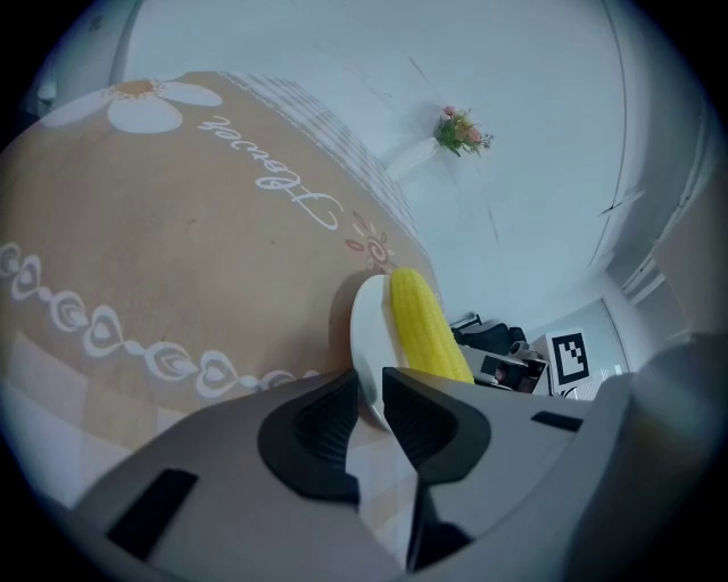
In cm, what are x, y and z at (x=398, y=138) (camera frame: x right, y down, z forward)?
(11.0, -54.0, 50.0)

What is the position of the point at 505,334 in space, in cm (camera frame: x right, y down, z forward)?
(162.1, 56.6, 167.2)

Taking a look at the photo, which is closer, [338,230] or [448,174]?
[338,230]

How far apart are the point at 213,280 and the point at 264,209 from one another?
0.067 metres

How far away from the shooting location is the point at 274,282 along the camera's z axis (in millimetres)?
96

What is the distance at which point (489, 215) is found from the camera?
0.755 meters

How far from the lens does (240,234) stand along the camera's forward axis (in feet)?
0.289

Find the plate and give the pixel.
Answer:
(366, 332)

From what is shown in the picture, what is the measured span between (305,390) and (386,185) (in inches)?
20.47

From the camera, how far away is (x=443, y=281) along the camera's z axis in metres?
1.243

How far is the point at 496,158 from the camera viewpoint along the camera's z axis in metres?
0.516

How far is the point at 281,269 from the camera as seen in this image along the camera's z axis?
0.104m

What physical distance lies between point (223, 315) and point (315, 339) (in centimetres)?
5.4

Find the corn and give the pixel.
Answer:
(425, 335)

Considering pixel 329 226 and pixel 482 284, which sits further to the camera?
pixel 482 284

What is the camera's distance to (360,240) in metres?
0.199

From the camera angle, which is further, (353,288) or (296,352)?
(353,288)

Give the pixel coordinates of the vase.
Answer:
[458, 130]

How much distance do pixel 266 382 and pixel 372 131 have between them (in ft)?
2.391

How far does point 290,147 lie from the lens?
165mm
